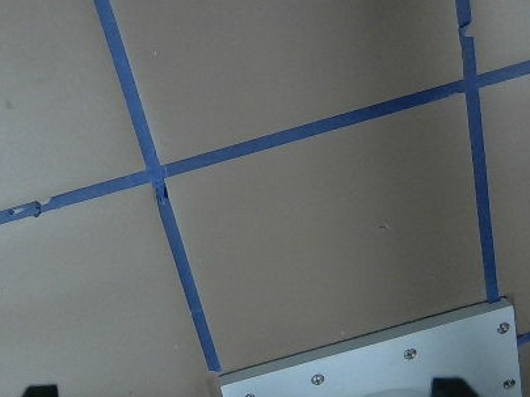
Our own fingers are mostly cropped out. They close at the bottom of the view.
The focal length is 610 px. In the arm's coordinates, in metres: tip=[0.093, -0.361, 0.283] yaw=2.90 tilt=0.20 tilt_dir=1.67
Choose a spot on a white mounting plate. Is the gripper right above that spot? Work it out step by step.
White mounting plate: pixel (459, 342)
Where the gripper would land: (183, 137)
Error right in the image ≈ 0.226 m
Error up in the image ≈ -0.186 m
Image right, in the arm's axes = (cos(yaw), sin(yaw)) = (cos(2.90), sin(2.90)) = (-0.971, 0.239)
Image up, in the arm's axes = (-sin(yaw), cos(yaw)) = (-0.239, -0.971)
Move = error right * image right + error up * image up = 0.226 * (-0.971, 0.239) + (-0.186) * (-0.239, -0.971) = (-0.175, 0.235) m
Goal = tip + move = (0.093, -0.361) + (-0.175, 0.235) = (-0.082, -0.126) m
Length of the move = sqrt((-0.175)^2 + 0.235^2) = 0.293 m
Lined up (within 0.02 m)? 0.293 >= 0.02, so no
